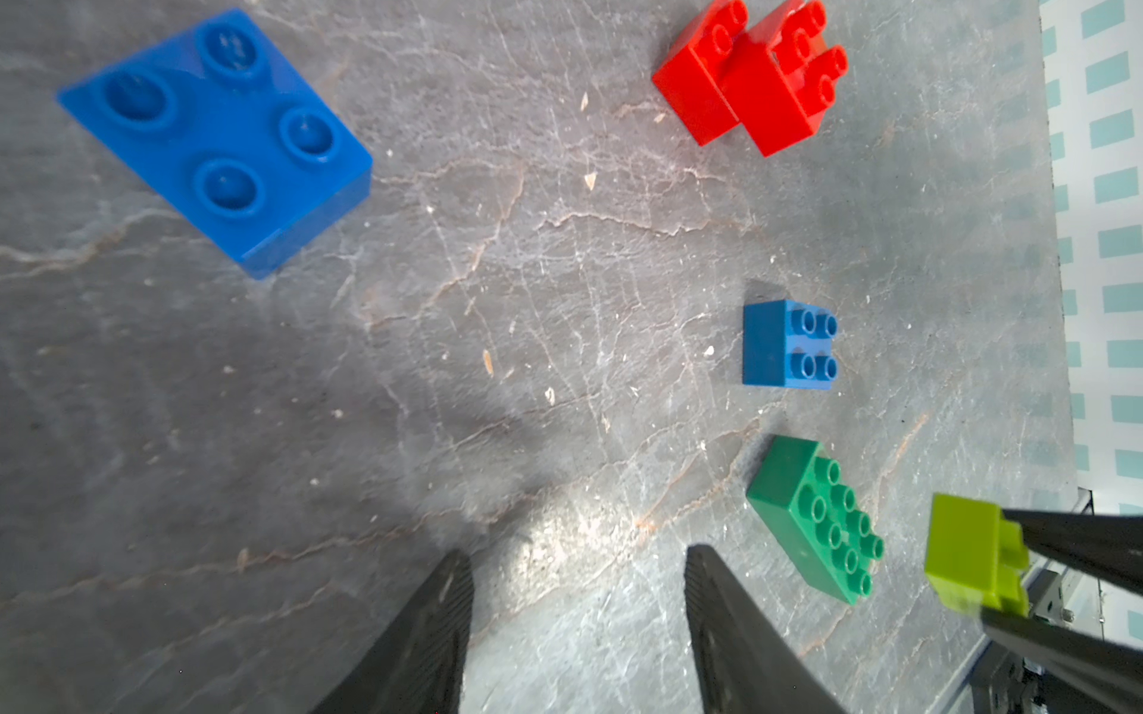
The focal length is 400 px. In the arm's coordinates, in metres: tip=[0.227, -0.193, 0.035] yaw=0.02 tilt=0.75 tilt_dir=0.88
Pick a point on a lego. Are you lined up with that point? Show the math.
Lego: at (204, 110)
Spot straight below the gripper: (530, 538)
Error right in the image ≈ -0.071 m
Error up in the image ≈ 0.086 m
Image right, in the arm's axes = (cos(yaw), sin(yaw)) = (cos(0.02), sin(0.02)) = (1.000, 0.020)
Image up, in the arm's axes = (-sin(yaw), cos(yaw)) = (-0.020, 1.000)
Move = error right * image right + error up * image up = -0.071 * (1.000, 0.020) + 0.086 * (-0.020, 1.000) = (-0.073, 0.085) m
New position = tip + move = (0.227, -0.193) + (-0.073, 0.085) = (0.154, -0.108) m
Length of the move = sqrt((-0.073)^2 + 0.085^2) = 0.112 m
Lined up (within 0.02 m)? 0.112 >= 0.02, so no
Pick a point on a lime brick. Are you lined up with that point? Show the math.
Lime brick: at (978, 554)
Spot straight below the gripper: (530, 538)
Error right in the image ≈ 0.160 m
Error up in the image ≈ -0.019 m
Image right, in the arm's axes = (cos(yaw), sin(yaw)) = (cos(0.02), sin(0.02)) = (1.000, 0.020)
Image up, in the arm's axes = (-sin(yaw), cos(yaw)) = (-0.020, 1.000)
Move = error right * image right + error up * image up = 0.160 * (1.000, 0.020) + (-0.019) * (-0.020, 1.000) = (0.160, -0.016) m
New position = tip + move = (0.227, -0.193) + (0.160, -0.016) = (0.387, -0.209) m
Length of the move = sqrt(0.160^2 + (-0.016)^2) = 0.161 m
Lined up (within 0.02 m)? 0.161 >= 0.02, so no
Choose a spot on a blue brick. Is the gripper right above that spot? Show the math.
Blue brick: at (787, 331)
Spot straight below the gripper: (530, 538)
Error right in the image ≈ 0.099 m
Error up in the image ≈ 0.060 m
Image right, in the arm's axes = (cos(yaw), sin(yaw)) = (cos(0.02), sin(0.02)) = (1.000, 0.020)
Image up, in the arm's axes = (-sin(yaw), cos(yaw)) = (-0.020, 1.000)
Move = error right * image right + error up * image up = 0.099 * (1.000, 0.020) + 0.060 * (-0.020, 1.000) = (0.098, 0.062) m
New position = tip + move = (0.227, -0.193) + (0.098, 0.062) = (0.325, -0.131) m
Length of the move = sqrt(0.098^2 + 0.062^2) = 0.116 m
Lined up (within 0.02 m)? 0.116 >= 0.02, so no
